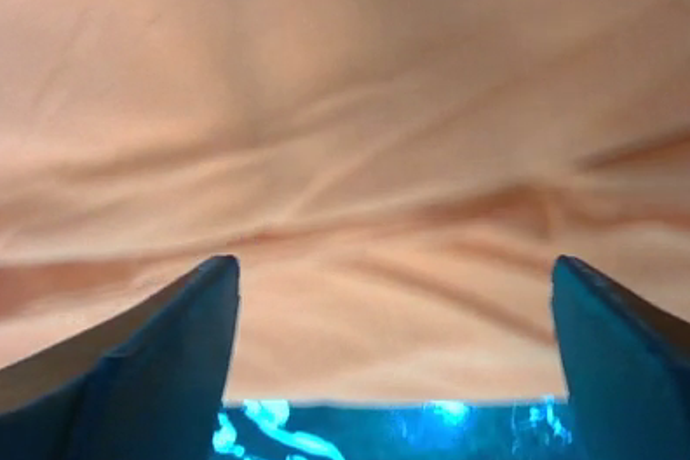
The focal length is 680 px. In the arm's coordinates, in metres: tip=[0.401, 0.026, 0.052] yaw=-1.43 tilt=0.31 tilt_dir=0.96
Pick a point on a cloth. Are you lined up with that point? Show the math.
Cloth: pixel (399, 32)
Going straight down, the gripper lands at: (428, 165)
Error right in the picture ≈ -0.008 m
Error up in the picture ≈ 0.038 m
Picture right, in the arm's axes = (cos(yaw), sin(yaw)) = (cos(-1.43), sin(-1.43)) = (0.140, -0.990)
Picture up, in the arm's axes = (-sin(yaw), cos(yaw)) = (0.990, 0.140)
Move = error right × picture right + error up × picture up = -0.008 × (0.140, -0.990) + 0.038 × (0.990, 0.140) = (0.036, 0.013) m
Goal = tip + move = (0.401, 0.026) + (0.036, 0.013) = (0.437, 0.039) m
Length of the move = √(0.036² + 0.013²) = 0.038 m
Lined up (within 0.02 m)? 0.038 ≥ 0.02, so no
